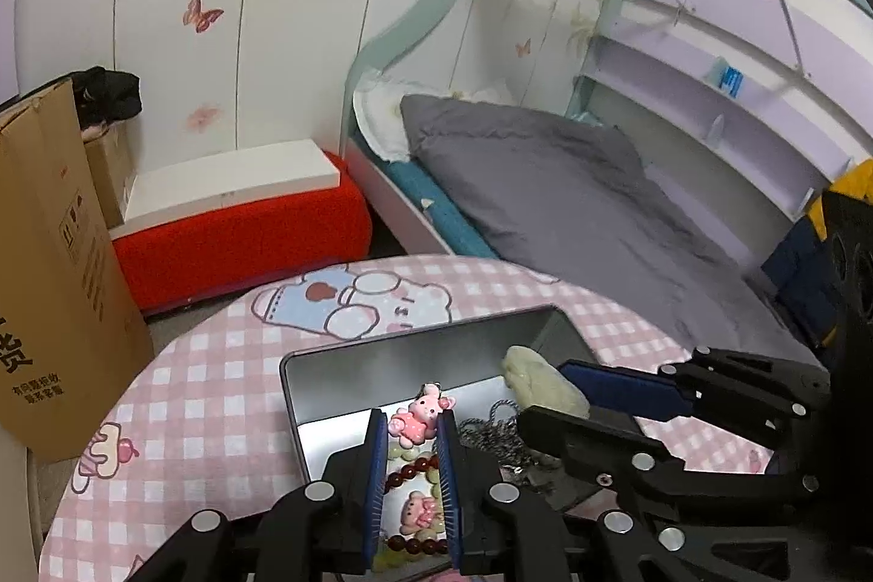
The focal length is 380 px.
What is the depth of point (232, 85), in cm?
88.4
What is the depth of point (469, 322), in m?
0.170
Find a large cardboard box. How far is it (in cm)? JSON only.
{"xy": [108, 185], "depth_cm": 63.7}
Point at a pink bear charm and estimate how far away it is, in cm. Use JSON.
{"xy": [414, 423], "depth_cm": 13.1}
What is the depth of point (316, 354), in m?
0.145
